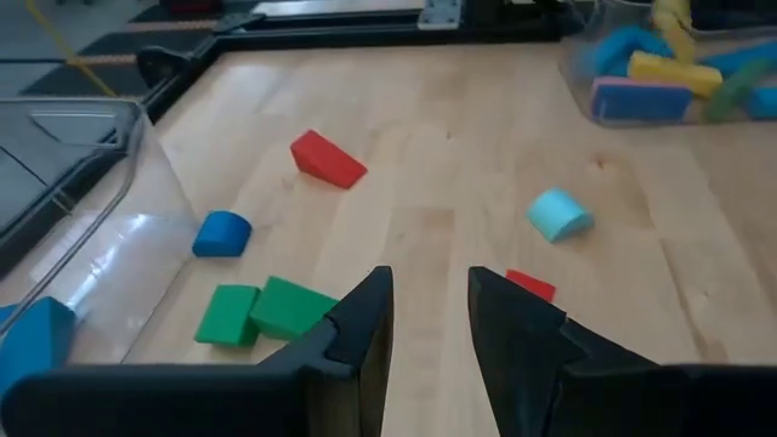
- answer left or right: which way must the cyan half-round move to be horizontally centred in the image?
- Left
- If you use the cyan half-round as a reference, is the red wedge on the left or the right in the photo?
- Left
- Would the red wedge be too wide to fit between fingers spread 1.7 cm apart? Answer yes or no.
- Yes
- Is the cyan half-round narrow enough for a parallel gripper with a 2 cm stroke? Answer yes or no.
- No
